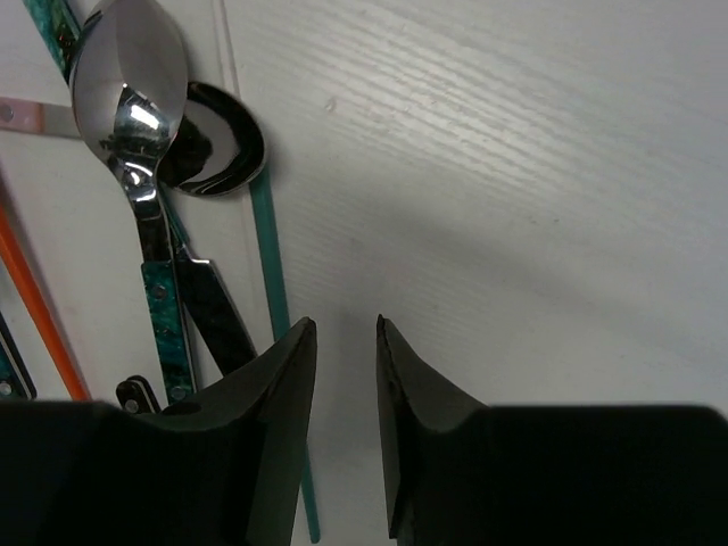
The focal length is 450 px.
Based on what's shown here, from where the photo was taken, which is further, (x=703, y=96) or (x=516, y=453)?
(x=703, y=96)

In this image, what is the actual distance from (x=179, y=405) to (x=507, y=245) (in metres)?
0.139

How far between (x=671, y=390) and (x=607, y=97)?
123mm

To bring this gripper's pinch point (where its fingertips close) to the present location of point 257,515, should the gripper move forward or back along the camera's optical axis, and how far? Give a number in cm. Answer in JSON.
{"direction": "back", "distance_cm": 7.6}

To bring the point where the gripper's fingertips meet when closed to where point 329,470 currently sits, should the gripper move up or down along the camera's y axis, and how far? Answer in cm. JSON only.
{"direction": "down", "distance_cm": 7.3}

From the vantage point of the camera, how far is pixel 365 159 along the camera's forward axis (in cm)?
17.5

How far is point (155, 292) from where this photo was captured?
0.178 m

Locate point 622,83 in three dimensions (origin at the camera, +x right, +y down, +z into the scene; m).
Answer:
(0.094, -0.072, 0.161)

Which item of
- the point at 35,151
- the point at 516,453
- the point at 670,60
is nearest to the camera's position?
the point at 516,453

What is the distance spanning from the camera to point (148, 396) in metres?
0.204

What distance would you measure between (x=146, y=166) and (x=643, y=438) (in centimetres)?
17.2

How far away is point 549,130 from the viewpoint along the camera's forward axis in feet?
0.547

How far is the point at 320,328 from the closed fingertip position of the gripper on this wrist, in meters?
0.045

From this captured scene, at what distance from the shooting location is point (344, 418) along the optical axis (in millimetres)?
202

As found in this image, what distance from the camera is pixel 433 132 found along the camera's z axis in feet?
0.559

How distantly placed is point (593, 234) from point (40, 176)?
0.230 meters

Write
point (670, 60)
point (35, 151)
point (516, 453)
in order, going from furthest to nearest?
point (35, 151) → point (670, 60) → point (516, 453)

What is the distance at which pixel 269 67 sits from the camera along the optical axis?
17.0 centimetres

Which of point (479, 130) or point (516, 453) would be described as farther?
point (479, 130)

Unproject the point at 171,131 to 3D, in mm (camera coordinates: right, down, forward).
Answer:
(-69, -53, 158)

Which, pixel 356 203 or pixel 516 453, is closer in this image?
pixel 516 453

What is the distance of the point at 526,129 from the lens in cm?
16.7

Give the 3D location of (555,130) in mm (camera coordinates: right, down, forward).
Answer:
(72, -56, 166)

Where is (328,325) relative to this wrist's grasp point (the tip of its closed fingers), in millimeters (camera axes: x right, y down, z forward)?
(-9, 3, 43)

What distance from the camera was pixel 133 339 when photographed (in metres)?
0.202

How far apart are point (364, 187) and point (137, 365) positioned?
0.133m

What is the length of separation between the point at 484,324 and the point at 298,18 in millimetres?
140
